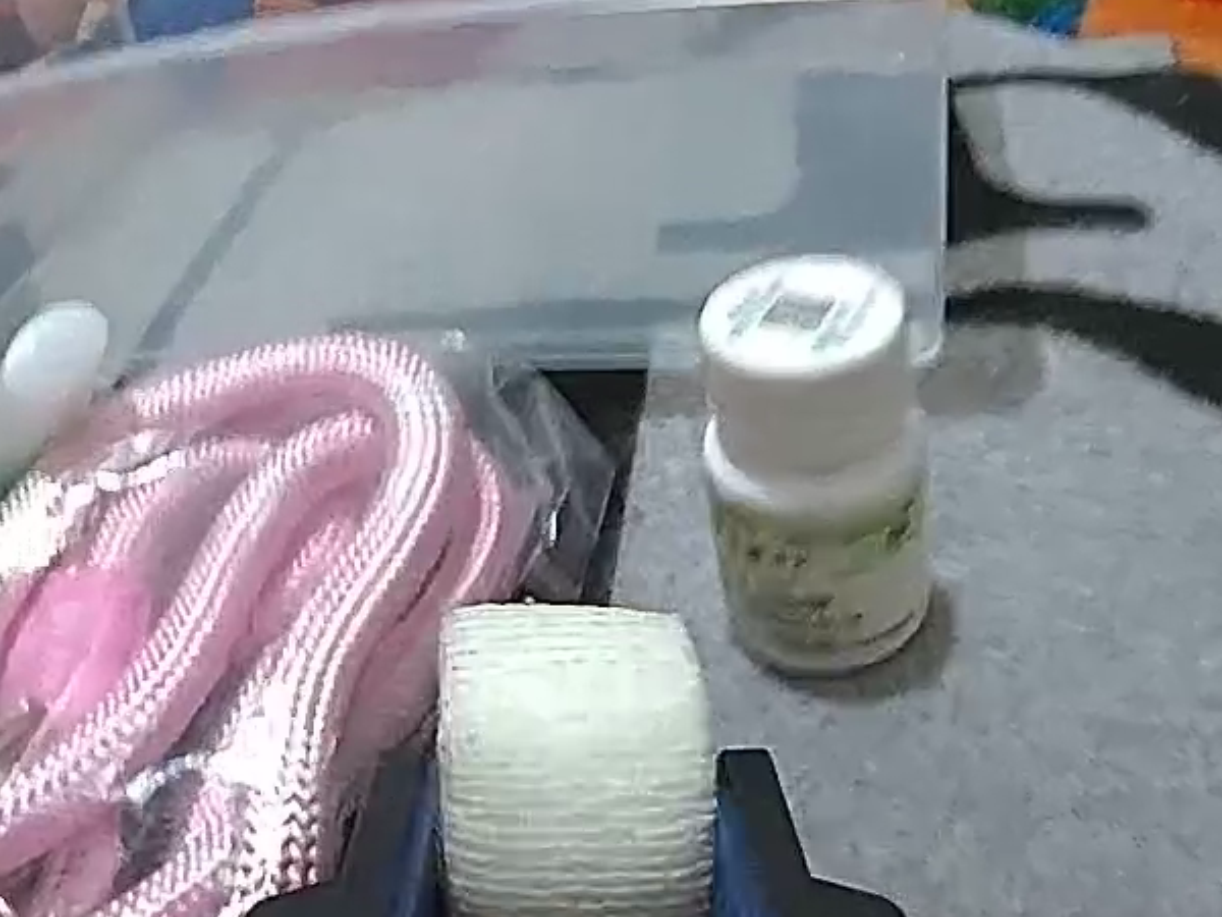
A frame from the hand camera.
Turn this photo 90° to the right: does the white pill bottle at (813, 469) end up below or above the white gauze roll?
[A] below
[B] above
[A] below
Which way would a fan aimed from the white gauze roll at the white pill bottle at (813, 469) push the air, left or right as seen by the camera?
[A] left
[B] right
[B] right
To crop the white gauze roll out of the photo while keeping the white pill bottle at (813, 469), which edge should you trim from: top or bottom?
[A] top
[B] bottom
[B] bottom
